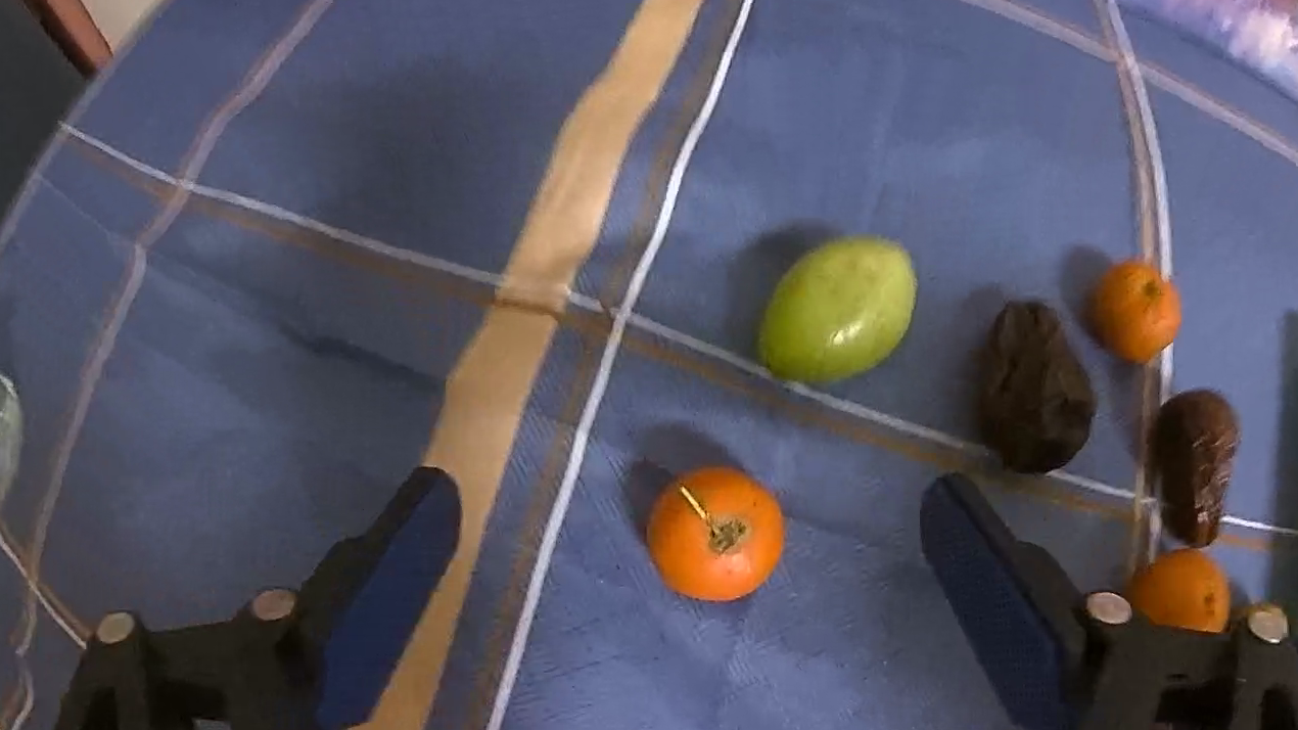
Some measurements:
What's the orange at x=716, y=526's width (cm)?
Probably around 3.5 cm.
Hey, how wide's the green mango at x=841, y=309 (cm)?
About 3.9 cm.
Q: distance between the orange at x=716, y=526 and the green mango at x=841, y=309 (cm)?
Around 6.7 cm.
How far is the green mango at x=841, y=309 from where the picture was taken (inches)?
Roughly 6.6 in.
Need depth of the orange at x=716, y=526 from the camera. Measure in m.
I'd say 0.146 m.
